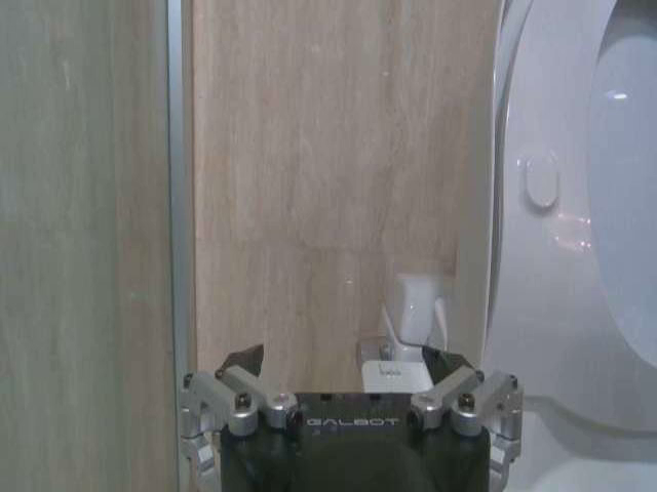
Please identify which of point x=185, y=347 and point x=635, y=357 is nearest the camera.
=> point x=635, y=357
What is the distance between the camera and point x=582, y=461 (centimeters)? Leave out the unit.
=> 37.0
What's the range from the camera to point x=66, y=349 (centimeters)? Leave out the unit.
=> 62.2
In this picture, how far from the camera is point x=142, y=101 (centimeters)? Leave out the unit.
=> 58.9
